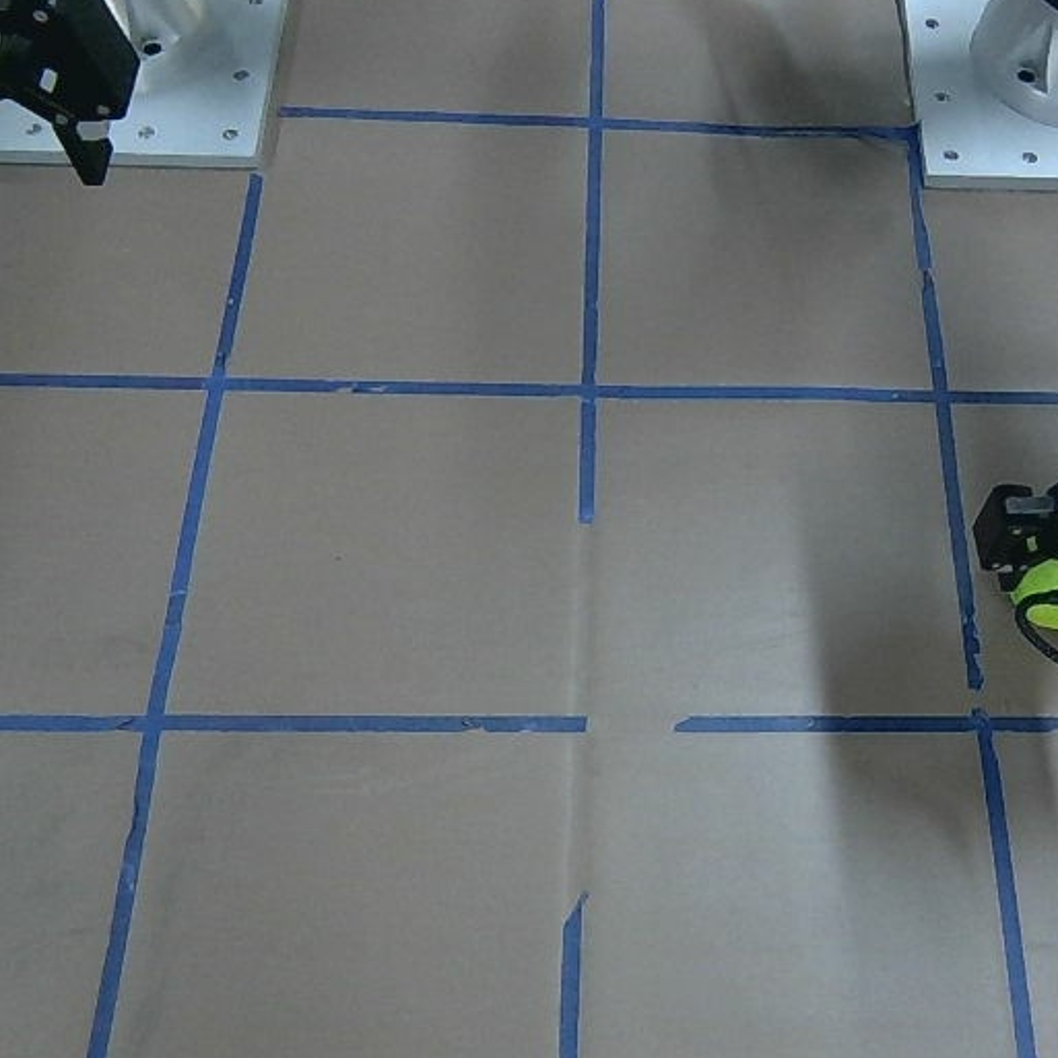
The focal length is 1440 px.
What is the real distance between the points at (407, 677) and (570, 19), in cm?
56.9
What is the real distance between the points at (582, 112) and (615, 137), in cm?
3.4
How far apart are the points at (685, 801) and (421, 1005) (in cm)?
18.2
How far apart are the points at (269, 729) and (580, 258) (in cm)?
39.6
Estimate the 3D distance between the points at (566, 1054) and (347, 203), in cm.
61.0
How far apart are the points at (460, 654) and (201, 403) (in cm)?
25.7
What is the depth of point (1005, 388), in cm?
99.0
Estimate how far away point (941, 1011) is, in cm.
77.8
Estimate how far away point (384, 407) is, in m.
0.96
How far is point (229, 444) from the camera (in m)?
0.94
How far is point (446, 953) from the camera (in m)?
0.78
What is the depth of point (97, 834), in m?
0.81
